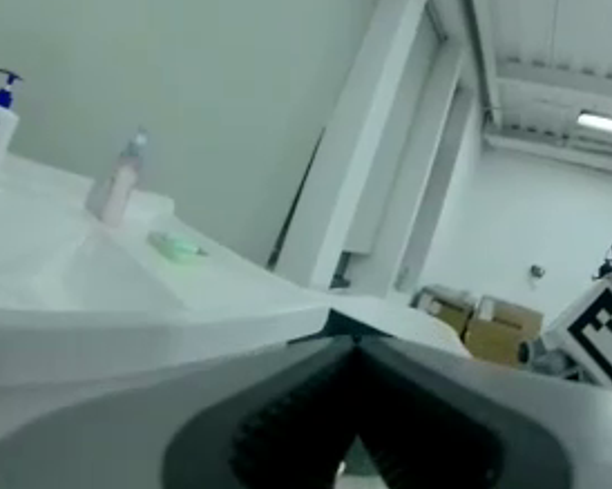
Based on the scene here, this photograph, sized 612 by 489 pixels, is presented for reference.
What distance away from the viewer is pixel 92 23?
65.6 centimetres

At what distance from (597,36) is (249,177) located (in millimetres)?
2816

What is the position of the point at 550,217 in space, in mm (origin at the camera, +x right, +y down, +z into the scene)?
(2946, -226, 3448)

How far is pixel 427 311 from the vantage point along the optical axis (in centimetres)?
293.3

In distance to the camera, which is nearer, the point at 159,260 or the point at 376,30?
the point at 159,260

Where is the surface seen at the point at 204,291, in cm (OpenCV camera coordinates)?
(-12.6, 6.0, 42.6)

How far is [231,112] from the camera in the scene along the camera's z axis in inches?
43.49

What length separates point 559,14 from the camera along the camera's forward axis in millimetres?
1685

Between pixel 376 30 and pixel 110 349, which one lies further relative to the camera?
pixel 376 30

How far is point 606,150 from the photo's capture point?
2900mm

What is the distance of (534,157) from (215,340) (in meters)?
4.523

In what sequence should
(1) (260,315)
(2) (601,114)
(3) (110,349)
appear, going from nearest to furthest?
1. (3) (110,349)
2. (1) (260,315)
3. (2) (601,114)

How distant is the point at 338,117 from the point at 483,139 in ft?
10.625

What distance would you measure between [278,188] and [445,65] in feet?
5.991

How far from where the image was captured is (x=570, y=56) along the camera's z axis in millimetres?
2078

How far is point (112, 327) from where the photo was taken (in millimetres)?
251

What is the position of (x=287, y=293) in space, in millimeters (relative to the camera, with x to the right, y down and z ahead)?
(-29, 75, 522)

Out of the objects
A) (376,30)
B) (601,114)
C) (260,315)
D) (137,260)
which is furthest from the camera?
(601,114)

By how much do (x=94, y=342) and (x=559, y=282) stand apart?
4.453 m

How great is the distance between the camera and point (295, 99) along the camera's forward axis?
4.326 ft

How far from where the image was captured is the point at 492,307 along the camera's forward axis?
2.621 m

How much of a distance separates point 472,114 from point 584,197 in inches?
74.14
